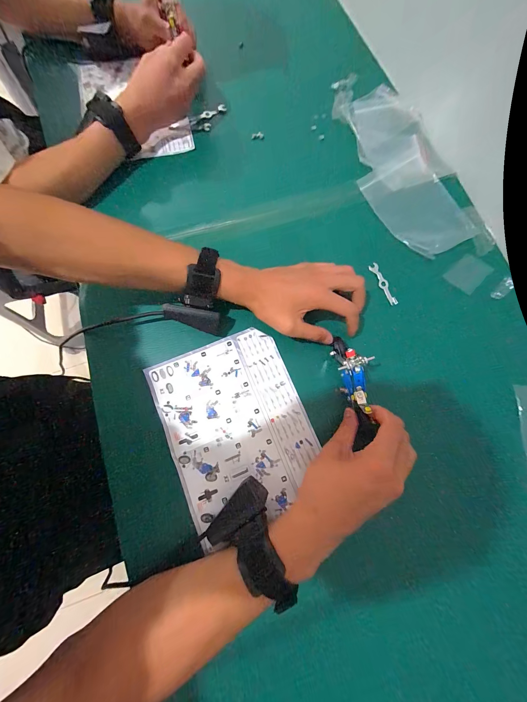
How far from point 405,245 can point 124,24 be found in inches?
22.70

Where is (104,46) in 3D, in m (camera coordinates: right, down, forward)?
(-0.277, -0.529, 0.454)

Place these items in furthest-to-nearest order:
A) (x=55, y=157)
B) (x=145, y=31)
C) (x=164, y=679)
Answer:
(x=145, y=31), (x=55, y=157), (x=164, y=679)

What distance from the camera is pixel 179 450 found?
311 mm

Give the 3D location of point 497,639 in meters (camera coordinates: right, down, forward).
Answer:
(0.368, 0.453, 0.410)

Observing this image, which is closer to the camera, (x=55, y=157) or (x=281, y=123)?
(x=55, y=157)

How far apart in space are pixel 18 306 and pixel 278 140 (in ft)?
3.119

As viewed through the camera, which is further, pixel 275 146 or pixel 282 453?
pixel 275 146

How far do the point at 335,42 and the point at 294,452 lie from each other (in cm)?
77.4

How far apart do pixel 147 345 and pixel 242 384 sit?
5.69 inches

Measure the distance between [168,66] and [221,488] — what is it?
0.563 metres

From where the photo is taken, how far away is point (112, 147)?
36.1 cm

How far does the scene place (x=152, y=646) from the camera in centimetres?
21.9

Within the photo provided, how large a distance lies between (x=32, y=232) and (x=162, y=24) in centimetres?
44.4

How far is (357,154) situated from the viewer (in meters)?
0.422

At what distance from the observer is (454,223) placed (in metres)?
0.394

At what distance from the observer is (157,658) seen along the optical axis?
21.6 cm

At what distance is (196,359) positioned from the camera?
0.341 meters

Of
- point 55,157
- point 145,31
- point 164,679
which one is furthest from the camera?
point 145,31

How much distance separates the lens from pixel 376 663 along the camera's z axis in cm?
41.7

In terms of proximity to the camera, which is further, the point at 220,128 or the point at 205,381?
the point at 220,128

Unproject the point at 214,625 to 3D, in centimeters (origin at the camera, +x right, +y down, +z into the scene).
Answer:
(-4.2, 23.5, 22.3)

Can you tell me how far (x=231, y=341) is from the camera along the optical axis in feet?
1.136
